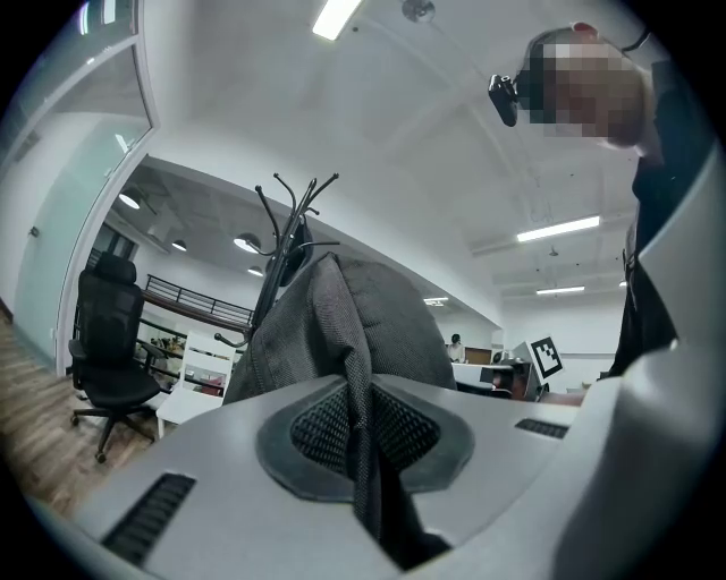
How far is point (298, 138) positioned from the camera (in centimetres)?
158.6

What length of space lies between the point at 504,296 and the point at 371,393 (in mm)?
5960

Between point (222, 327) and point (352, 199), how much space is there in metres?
1.900

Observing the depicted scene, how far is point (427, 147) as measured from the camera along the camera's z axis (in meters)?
1.844

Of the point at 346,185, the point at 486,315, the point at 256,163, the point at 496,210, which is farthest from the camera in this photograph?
the point at 486,315

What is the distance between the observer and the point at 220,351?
0.969 m

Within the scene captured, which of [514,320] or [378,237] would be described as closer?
[378,237]

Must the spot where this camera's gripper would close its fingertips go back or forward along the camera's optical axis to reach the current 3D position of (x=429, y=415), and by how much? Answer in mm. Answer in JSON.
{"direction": "back", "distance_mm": 51}

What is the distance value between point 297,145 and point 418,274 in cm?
229.9

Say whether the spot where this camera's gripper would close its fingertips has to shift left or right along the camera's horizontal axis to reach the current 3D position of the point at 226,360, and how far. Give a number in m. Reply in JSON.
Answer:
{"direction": "left", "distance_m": 0.950}

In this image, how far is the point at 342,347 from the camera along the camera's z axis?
0.104 metres

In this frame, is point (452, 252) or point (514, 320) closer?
point (452, 252)

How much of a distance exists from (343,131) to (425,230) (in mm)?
1886

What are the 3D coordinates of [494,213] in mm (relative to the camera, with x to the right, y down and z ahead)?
(2314, -1313, 2376)

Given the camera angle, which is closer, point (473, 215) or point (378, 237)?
point (378, 237)

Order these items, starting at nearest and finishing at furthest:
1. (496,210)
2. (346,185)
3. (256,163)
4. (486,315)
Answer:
(256,163) < (346,185) < (496,210) < (486,315)

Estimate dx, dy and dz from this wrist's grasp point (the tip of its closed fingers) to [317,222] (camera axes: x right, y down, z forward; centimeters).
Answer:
(-45.6, -75.6, 159.4)

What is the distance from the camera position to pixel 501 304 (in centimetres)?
425.5

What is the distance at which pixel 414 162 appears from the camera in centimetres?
208.2

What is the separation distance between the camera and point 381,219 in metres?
2.139

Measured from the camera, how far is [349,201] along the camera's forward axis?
6.258 feet

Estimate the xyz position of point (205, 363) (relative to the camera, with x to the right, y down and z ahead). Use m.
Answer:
(-1.066, 0.513, 0.896)

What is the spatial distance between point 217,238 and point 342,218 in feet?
14.743

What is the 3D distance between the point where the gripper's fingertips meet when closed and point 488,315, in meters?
4.863

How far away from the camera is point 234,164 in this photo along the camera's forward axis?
4.026ft

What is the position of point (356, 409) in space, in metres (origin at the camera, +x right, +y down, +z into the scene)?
(-0.002, 0.073, 0.091)

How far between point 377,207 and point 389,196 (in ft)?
1.048
